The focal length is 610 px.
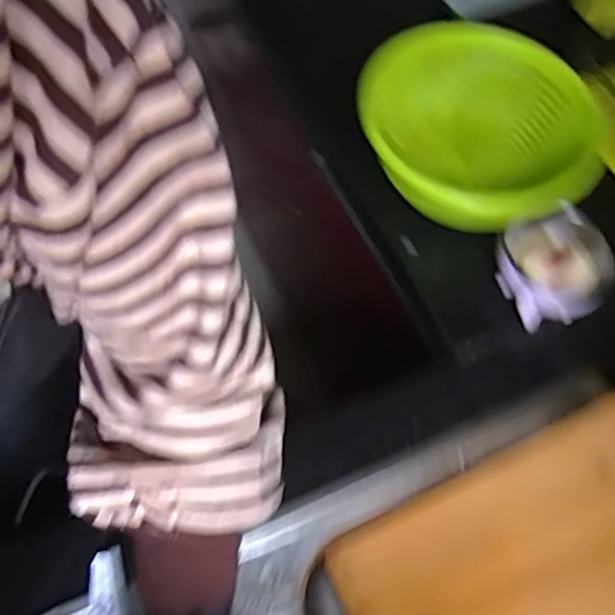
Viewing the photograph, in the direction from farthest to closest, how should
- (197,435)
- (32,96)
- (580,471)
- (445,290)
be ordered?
1. (445,290)
2. (580,471)
3. (197,435)
4. (32,96)

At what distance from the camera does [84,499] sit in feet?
1.147

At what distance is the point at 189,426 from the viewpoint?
1.122ft

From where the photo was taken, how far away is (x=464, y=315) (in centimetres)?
68.2

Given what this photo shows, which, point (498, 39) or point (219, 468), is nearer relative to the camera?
point (219, 468)

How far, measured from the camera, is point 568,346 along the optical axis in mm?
663

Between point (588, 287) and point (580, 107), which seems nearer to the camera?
point (588, 287)

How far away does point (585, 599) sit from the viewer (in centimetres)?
56.3

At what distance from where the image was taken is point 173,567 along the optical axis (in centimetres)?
38.6

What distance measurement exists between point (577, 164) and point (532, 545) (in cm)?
38.0

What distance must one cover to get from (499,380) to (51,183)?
0.542 metres

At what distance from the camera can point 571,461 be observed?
23.55 inches

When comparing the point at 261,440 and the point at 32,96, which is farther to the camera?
the point at 261,440

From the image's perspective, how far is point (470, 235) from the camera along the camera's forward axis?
2.286ft

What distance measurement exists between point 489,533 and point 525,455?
0.275ft

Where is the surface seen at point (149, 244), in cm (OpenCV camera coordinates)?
(-6.6, -2.6, 25.4)

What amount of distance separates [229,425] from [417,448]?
0.947 feet

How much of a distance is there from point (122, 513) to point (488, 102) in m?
0.644

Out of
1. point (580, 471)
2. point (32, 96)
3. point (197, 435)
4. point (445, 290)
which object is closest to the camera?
point (32, 96)

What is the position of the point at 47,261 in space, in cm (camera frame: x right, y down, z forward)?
(-10.0, -1.7, 23.4)

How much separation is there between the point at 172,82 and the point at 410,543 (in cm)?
53.7

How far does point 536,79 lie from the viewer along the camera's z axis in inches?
29.21

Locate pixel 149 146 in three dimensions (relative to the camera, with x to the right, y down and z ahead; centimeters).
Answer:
(-5.9, -5.9, 22.7)
